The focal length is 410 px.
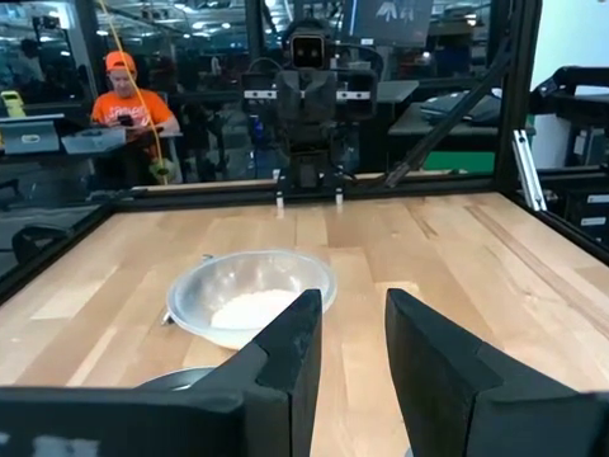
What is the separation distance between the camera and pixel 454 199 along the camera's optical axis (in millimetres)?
733

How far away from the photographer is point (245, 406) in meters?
0.035

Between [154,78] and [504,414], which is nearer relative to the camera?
[504,414]

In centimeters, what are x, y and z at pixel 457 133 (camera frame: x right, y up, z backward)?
(39.3, 24.3, -104.8)

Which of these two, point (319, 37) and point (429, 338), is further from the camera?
point (319, 37)

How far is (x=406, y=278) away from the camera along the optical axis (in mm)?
480

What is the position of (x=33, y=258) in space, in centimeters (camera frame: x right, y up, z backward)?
(-36.9, -4.1, -56.2)

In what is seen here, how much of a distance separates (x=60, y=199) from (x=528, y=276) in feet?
13.387

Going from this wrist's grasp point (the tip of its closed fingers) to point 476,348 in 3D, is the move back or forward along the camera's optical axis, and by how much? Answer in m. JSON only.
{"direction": "back", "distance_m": 0.038}

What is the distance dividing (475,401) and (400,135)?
1095 mm

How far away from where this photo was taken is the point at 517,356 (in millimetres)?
344

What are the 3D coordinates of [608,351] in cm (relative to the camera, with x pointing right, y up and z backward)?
(26.0, -10.5, -34.1)

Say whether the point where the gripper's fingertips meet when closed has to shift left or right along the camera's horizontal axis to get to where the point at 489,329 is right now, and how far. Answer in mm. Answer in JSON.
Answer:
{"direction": "right", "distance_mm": 161}

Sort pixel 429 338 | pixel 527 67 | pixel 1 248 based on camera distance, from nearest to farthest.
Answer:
pixel 429 338
pixel 527 67
pixel 1 248

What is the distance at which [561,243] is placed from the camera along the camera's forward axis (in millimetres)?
545

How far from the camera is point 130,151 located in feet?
7.975

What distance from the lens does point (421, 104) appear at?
49.81 inches

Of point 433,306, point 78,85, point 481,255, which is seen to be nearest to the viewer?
point 433,306

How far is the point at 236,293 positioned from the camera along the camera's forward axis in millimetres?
440

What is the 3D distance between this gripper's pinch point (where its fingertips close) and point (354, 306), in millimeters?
331

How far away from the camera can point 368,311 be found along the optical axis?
42.0cm

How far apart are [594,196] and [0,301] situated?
93.7 cm

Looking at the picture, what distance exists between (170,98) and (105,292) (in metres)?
3.261

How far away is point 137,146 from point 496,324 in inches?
97.56

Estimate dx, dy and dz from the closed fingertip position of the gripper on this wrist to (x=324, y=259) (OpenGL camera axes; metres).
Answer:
(0.014, -0.021, -0.433)

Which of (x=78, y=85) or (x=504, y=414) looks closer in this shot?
(x=504, y=414)

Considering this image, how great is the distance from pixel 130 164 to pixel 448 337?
266.5cm
